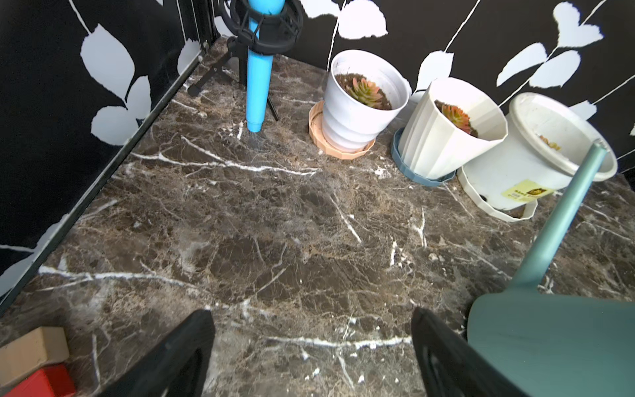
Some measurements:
wrist cam: the beige block located at (47, 346) above or below the jaws' center line, how far
[A] down: 11.8 cm
[B] up: 11.8 cm
-> A
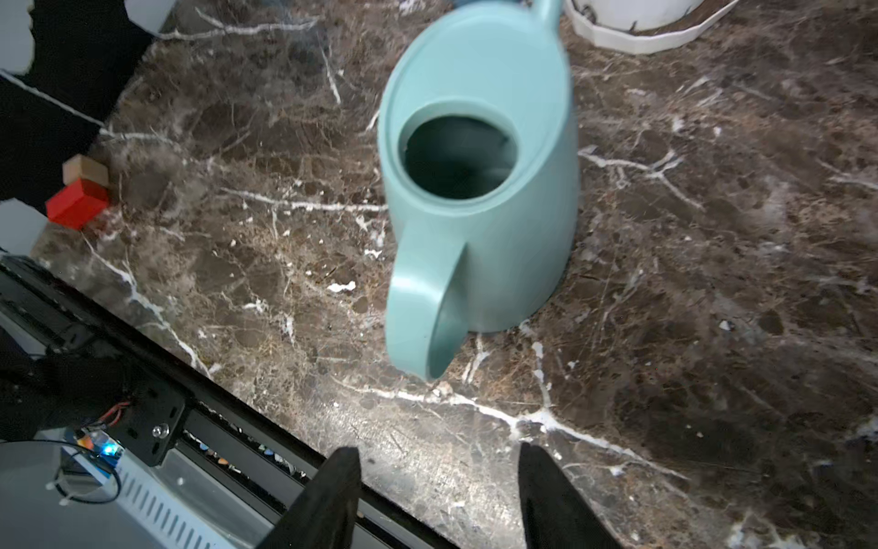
wrist cam: the pale green watering can located at (477, 121) above or below the jaws' center line, how far
[A] up: 8.7 cm
[B] down: 8.7 cm
-> A
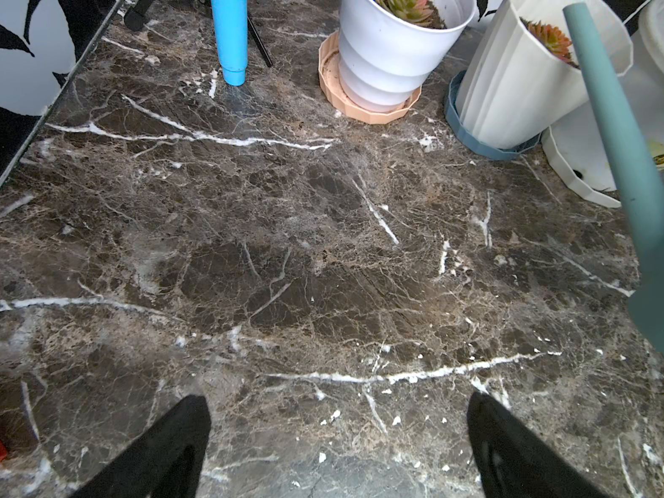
wrist cam: the thin spout located at (655, 228) above or below the jaws' center line, how far
-> up: 1.5 cm
